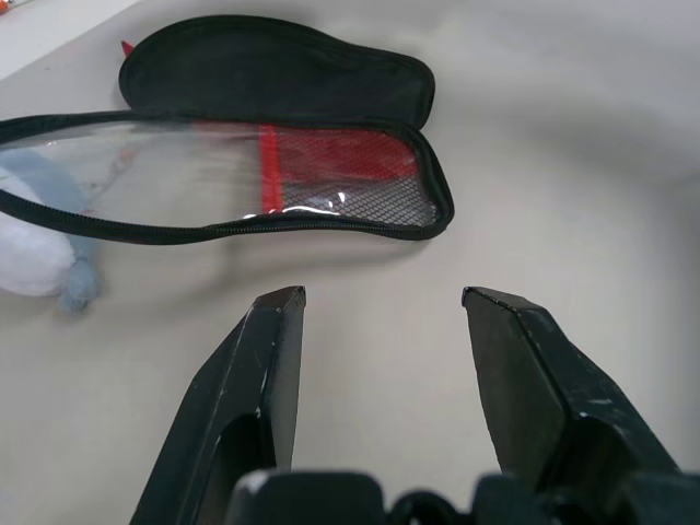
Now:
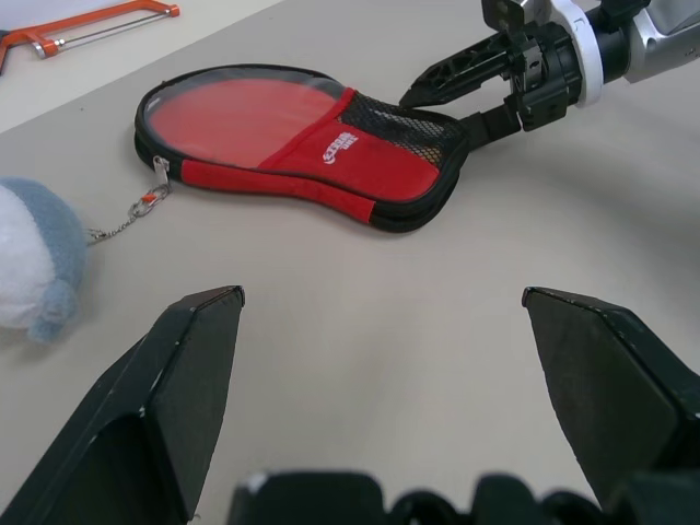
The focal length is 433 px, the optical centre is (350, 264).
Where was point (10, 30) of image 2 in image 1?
out of view
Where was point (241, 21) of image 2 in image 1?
out of view
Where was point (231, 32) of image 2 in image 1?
out of view
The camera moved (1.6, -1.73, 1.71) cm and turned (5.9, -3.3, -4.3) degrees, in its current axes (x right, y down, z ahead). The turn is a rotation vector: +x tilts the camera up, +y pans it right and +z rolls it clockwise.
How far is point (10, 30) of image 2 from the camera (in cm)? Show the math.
Same point in image 1: out of view, so can't triangulate
Depth by eye: about 49.9 cm
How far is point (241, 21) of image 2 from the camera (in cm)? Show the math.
Same point in image 1: out of view, so can't triangulate
Depth by eye: about 51.5 cm
